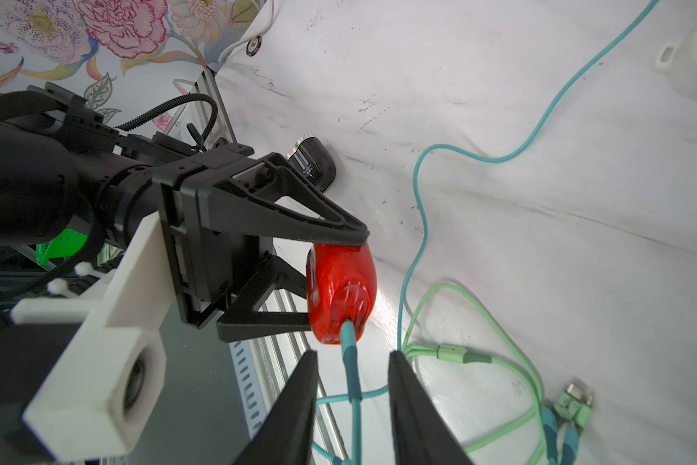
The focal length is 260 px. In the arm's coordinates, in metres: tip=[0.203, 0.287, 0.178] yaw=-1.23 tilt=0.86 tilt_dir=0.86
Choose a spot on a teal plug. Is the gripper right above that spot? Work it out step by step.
Teal plug: pixel (348, 345)
Where the gripper would land: (448, 326)
Error right in the picture ~ -0.014 m
Error up in the picture ~ 0.004 m
Picture right, in the arm's axes = (cos(yaw), sin(yaw)) = (cos(-1.23), sin(-1.23)) = (0.334, -0.942)
Picture up, in the arm's axes = (-sin(yaw), cos(yaw)) = (0.942, 0.334)
Move = error right * picture right + error up * picture up = -0.014 * (0.334, -0.942) + 0.004 * (0.942, 0.334) = (-0.001, 0.015) m
New position = tip + move = (0.203, 0.287) + (-0.001, 0.015) = (0.202, 0.302) m
Length of the move = sqrt((-0.001)**2 + 0.015**2) = 0.015 m
Lined up (within 0.02 m)? 0.015 < 0.02, so yes
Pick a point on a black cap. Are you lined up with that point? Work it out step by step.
Black cap: pixel (314, 163)
Where the gripper would land: (448, 326)
Error right in the picture ~ -0.132 m
Error up in the picture ~ 0.168 m
Picture right, in the arm's axes = (cos(yaw), sin(yaw)) = (cos(-1.23), sin(-1.23)) = (0.334, -0.942)
Picture up, in the arm's axes = (-sin(yaw), cos(yaw)) = (0.942, 0.334)
Move = error right * picture right + error up * picture up = -0.132 * (0.334, -0.942) + 0.168 * (0.942, 0.334) = (0.114, 0.180) m
New position = tip + move = (0.203, 0.287) + (0.114, 0.180) = (0.317, 0.467) m
Length of the move = sqrt(0.114**2 + 0.180**2) = 0.213 m
Lined up (within 0.02 m)? 0.213 >= 0.02, so no
